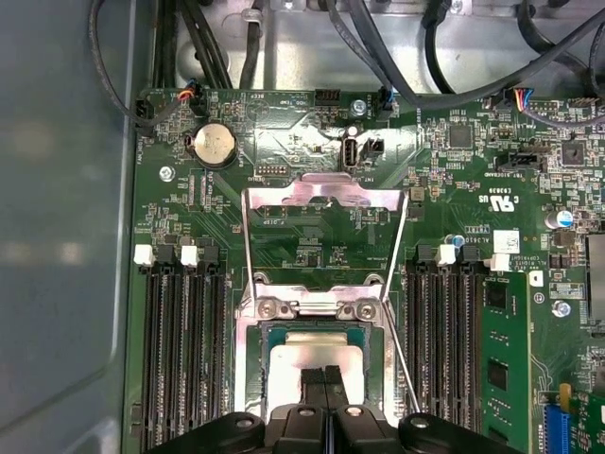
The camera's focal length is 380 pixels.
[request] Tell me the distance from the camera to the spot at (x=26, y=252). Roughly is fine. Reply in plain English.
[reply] Roughly 11 centimeters.
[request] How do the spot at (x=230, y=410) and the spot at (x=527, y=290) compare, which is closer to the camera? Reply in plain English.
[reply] The spot at (x=527, y=290) sits closer.
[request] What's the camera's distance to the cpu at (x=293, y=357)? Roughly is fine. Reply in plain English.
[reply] 17 centimeters or so.
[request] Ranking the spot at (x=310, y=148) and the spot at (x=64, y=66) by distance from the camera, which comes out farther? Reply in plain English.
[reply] The spot at (x=310, y=148) is the more distant one.
